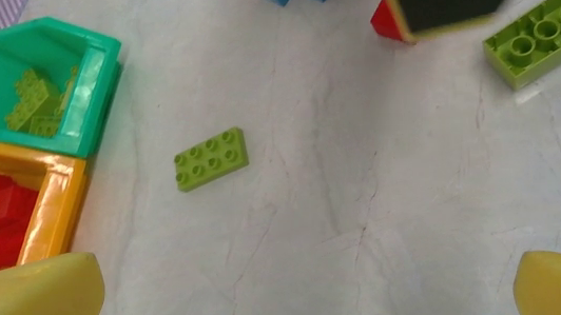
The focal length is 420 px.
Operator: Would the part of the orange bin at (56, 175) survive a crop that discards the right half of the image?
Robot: yes
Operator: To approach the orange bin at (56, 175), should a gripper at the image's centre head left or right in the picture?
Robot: left
